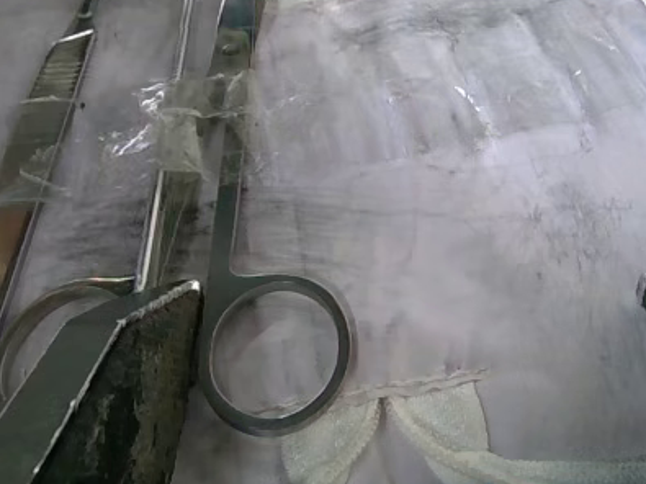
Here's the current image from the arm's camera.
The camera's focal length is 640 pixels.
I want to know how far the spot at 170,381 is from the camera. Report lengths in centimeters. 8.9 cm.
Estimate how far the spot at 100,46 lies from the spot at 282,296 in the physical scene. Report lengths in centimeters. 8.1 cm.
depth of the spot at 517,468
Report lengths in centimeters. 8.5 cm.
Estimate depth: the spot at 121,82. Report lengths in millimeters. 140 mm.
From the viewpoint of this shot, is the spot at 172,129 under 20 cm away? Yes.
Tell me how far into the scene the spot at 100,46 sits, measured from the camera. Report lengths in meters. 0.149 m.
